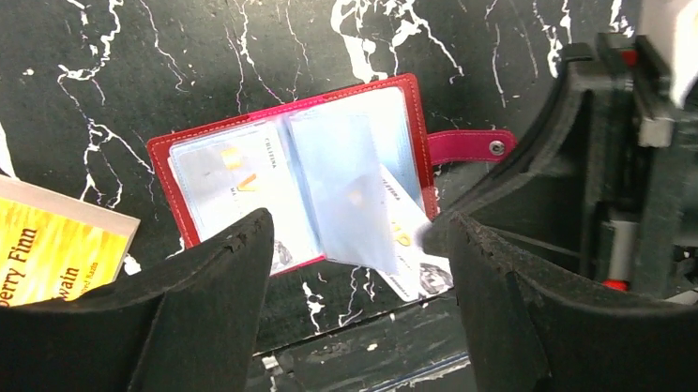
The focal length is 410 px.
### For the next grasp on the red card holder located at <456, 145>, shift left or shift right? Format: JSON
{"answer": "right"}

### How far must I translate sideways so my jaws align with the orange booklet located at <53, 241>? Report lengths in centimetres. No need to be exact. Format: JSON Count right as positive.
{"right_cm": -16}

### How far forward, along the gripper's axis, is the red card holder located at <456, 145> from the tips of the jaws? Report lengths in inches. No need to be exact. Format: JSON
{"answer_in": 4}

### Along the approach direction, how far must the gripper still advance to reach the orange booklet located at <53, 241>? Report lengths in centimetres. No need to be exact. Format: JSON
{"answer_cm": 2}

